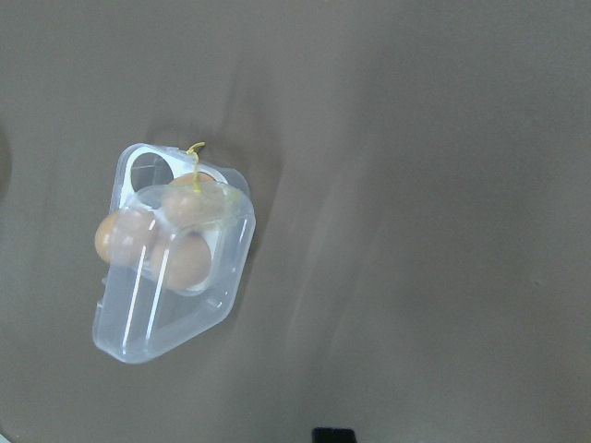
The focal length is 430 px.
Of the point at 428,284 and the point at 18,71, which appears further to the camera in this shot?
the point at 18,71

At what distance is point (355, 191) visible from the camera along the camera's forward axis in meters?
0.305

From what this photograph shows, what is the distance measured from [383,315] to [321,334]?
0.172 feet

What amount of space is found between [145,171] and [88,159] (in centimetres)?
7.8

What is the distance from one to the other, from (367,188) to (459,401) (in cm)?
16.2

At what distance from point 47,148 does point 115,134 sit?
8.8cm

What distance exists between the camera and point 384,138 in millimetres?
292

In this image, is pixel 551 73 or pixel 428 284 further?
pixel 428 284

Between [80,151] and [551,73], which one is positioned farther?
[80,151]

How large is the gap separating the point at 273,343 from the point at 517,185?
0.216m

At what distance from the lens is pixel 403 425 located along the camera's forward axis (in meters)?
0.317

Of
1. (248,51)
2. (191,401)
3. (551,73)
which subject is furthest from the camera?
(191,401)

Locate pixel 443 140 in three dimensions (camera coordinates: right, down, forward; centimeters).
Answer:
(9.6, -5.2, 27.8)

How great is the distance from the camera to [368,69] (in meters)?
0.289

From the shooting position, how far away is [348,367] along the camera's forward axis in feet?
1.073

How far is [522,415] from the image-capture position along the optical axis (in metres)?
0.284

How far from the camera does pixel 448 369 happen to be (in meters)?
0.299

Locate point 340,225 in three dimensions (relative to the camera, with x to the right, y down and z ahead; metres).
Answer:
(0.032, 0.004, 0.313)

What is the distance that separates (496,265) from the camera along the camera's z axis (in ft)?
0.908

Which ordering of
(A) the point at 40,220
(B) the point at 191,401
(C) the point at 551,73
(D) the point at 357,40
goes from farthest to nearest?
1. (A) the point at 40,220
2. (B) the point at 191,401
3. (D) the point at 357,40
4. (C) the point at 551,73

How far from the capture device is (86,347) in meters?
0.434

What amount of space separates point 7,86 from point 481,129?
43.7 cm

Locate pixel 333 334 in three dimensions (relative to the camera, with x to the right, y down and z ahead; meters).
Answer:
(0.029, 0.088, 0.328)
